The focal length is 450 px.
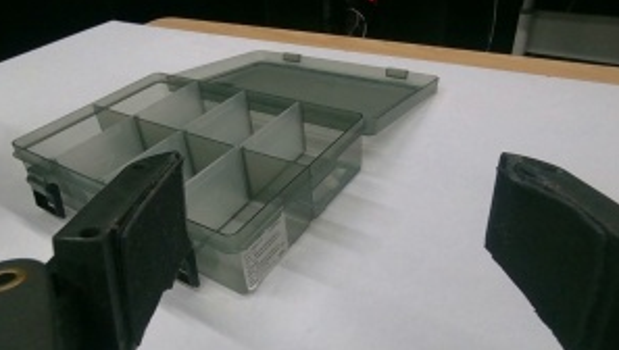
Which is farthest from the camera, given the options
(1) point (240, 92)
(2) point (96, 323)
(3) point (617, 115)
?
(3) point (617, 115)

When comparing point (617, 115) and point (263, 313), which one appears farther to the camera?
point (617, 115)

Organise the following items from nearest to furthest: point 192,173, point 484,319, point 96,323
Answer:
point 96,323 < point 484,319 < point 192,173

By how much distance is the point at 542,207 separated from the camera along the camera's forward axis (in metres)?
0.087

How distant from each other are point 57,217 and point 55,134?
61 mm

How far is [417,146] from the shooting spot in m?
0.330

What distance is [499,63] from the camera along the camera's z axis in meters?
0.471

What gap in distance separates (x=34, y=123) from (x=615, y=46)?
1644 mm

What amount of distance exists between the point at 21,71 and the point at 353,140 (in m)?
0.443

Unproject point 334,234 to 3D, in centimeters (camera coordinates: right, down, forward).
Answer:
(1.4, 3.4, 25.9)

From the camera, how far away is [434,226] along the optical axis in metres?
0.260

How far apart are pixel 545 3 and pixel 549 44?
0.501 feet

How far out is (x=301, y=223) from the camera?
251mm

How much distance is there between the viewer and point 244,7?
1634 mm

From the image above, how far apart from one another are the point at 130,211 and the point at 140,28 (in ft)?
2.087

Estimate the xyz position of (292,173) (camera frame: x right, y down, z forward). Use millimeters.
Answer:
(-9, -1, 251)

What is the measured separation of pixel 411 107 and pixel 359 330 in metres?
0.216

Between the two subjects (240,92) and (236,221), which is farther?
(240,92)

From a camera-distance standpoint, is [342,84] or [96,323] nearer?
[96,323]

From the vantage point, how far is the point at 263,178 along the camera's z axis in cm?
26.7

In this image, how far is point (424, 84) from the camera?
1.328 feet

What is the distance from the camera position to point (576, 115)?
352mm

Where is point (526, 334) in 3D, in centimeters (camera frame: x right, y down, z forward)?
(9.5, 7.0, 19.9)
